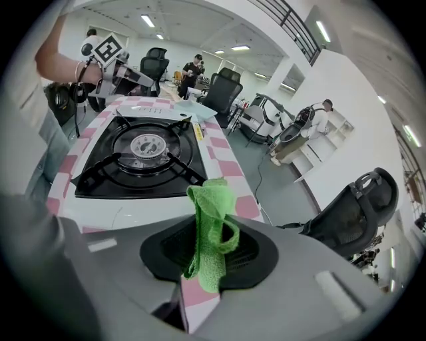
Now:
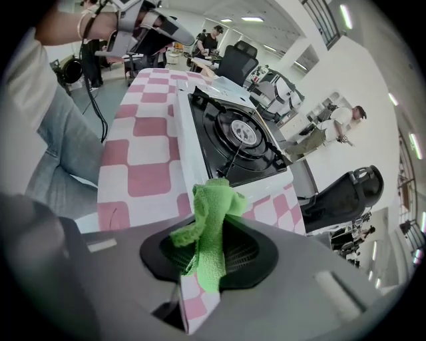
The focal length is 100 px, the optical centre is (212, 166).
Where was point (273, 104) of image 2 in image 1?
[263, 126]
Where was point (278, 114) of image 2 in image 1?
[270, 137]
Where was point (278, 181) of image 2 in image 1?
[173, 207]
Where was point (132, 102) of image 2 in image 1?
[95, 126]
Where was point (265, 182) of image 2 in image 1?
[138, 204]
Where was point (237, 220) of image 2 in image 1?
on the gripper
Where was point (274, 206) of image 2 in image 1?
hidden
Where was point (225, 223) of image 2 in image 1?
on the gripper
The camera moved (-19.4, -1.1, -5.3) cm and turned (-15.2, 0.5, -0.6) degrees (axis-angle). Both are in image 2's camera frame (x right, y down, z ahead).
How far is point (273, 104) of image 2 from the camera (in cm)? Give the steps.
Match in image 1: (263, 126)
Lens distortion: too large to triangulate
Estimated depth ≈ 183.4 cm
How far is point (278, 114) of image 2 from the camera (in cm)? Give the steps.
Match in image 1: (270, 137)
Lens distortion: too large to triangulate
Estimated depth ≈ 225.6 cm
